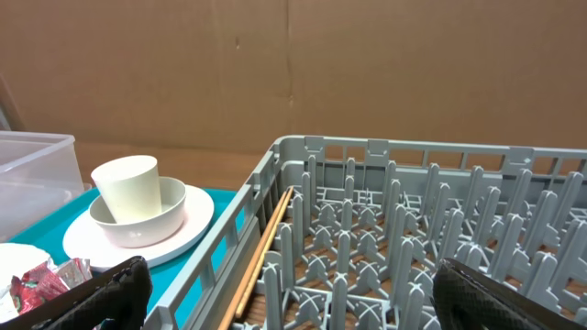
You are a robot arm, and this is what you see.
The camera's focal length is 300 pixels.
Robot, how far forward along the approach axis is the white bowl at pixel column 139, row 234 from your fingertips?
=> approximately 21.5 cm
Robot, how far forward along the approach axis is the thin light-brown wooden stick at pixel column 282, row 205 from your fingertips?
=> approximately 29.2 cm
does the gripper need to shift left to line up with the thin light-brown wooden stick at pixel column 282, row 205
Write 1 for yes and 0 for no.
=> 1
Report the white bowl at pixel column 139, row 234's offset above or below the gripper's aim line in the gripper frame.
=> 15.4 cm down
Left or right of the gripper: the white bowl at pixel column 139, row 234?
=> left
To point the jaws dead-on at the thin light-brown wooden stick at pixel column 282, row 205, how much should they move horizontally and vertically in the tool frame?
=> 1.5 cm left / 16.1 cm down
